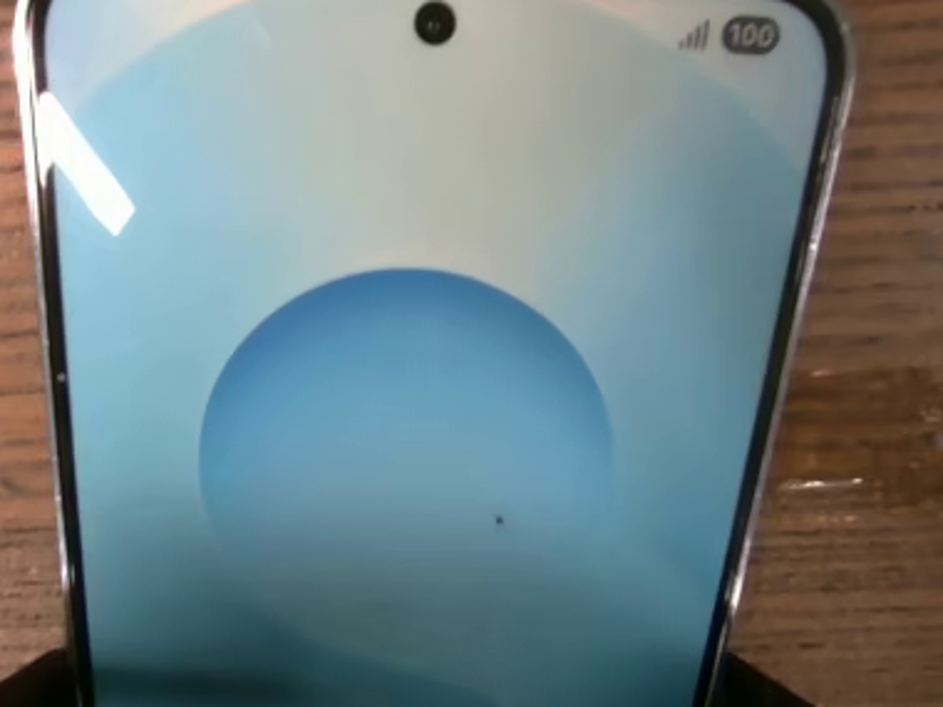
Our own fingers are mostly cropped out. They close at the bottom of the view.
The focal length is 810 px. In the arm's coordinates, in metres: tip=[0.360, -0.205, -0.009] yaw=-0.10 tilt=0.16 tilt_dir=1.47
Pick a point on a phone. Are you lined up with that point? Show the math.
Phone: at (428, 184)
Going straight down, the gripper lands at: (385, 691)
Offset right in the image ≈ 0.003 m
Offset up in the image ≈ 0.059 m
Image right, in the arm's axes = (cos(yaw), sin(yaw)) = (cos(-0.10), sin(-0.10)) = (0.995, -0.100)
Image up, in the arm's axes = (-sin(yaw), cos(yaw)) = (0.100, 0.995)
Move = offset right × image right + offset up × image up = 0.003 × (0.995, -0.100) + 0.059 × (0.100, 0.995) = (0.009, 0.058) m
Target = tip + move = (0.360, -0.205) + (0.009, 0.058) = (0.369, -0.147) m
Length of the move = √(0.009² + 0.058²) = 0.059 m
Lined up (within 0.02 m)? 0.059 ≥ 0.02, so no
